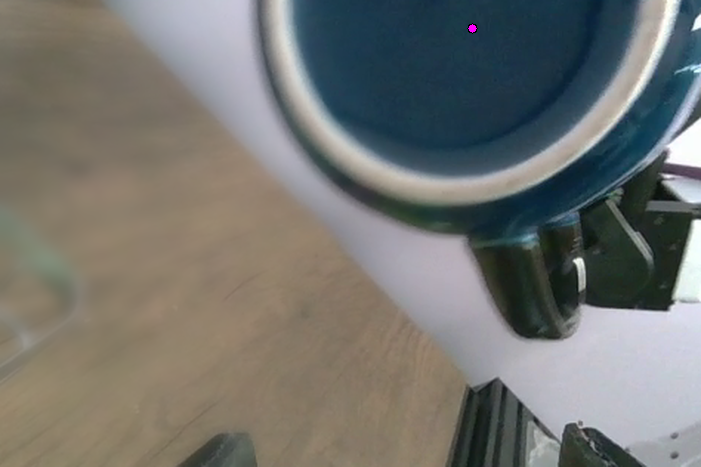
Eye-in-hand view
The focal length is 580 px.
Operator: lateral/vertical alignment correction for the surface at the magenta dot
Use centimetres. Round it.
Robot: 1 cm right, then 7 cm up
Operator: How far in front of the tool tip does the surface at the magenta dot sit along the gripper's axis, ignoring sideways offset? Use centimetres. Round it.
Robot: ~3 cm
